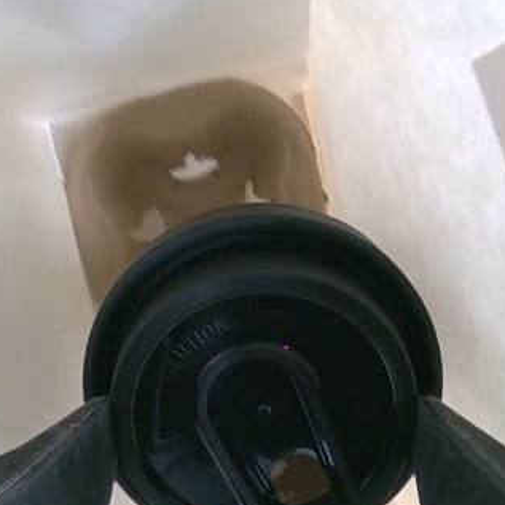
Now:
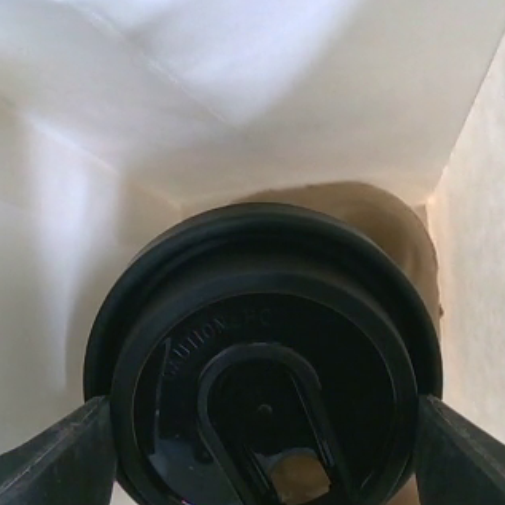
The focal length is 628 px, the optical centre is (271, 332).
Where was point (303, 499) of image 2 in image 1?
moved
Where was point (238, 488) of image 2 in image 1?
moved
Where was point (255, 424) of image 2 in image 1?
moved
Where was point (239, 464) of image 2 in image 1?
moved
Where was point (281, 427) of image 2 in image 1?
moved
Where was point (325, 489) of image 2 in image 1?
moved
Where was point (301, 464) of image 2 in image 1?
moved
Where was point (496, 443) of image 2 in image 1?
on the gripper
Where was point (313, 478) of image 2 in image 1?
moved
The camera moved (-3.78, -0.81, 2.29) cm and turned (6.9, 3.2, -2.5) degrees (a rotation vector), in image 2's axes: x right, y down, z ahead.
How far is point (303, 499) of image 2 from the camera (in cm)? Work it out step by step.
In image 1: it moved, so can't triangulate
Depth ≈ 14.9 cm
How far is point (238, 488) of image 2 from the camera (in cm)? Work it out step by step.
In image 1: it moved, so can't triangulate
Depth ≈ 14.4 cm
